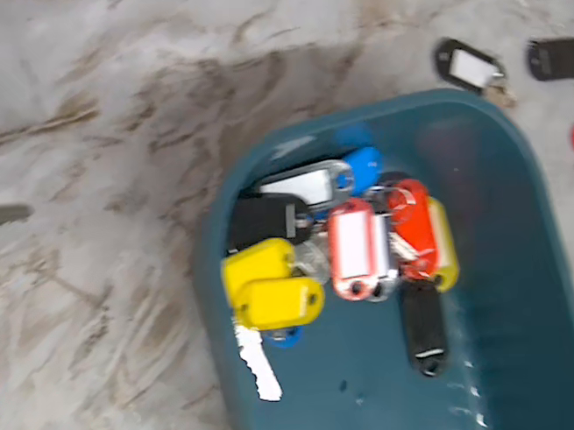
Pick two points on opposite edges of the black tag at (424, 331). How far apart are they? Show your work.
True size ~ 4.8 cm
Endpoints: (417, 281), (432, 376)
Apparent size = sqrt((432 - 417)**2 + (376 - 281)**2) = 96 px
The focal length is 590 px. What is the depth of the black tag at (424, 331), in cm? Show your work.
Depth = focal length * true size / apparent size = 590 * 4.8 / 96 = 29.5 cm
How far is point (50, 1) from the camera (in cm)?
26.0
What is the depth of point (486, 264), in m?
0.30
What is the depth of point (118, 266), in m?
0.26
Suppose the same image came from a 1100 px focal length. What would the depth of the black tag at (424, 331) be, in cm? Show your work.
Depth = focal length * true size / apparent size = 1100 * 4.8 / 96 = 55.0 cm
